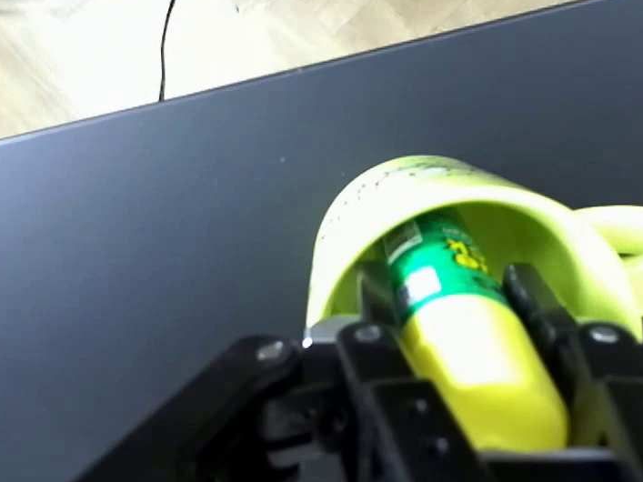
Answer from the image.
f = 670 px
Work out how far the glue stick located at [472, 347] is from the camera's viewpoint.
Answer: About 5.3 inches.
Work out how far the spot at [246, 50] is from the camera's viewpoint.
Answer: About 38.1 inches.
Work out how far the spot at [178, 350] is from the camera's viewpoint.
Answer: About 10.7 inches.
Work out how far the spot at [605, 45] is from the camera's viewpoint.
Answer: About 9.6 inches.
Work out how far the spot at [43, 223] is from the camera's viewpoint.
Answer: About 10.3 inches.
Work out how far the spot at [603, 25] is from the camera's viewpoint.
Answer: About 9.5 inches.
